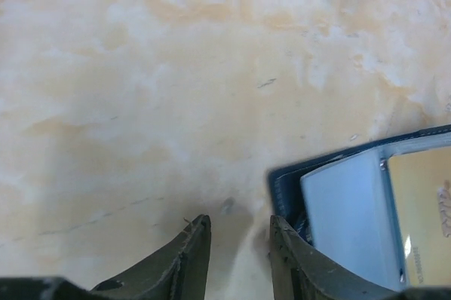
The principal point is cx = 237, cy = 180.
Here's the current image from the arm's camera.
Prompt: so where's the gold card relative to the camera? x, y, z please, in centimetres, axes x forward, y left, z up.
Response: (17.6, -11.7, 0.0)

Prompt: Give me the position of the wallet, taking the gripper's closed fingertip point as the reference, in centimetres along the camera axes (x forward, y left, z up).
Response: (3.6, -10.4, 0.5)

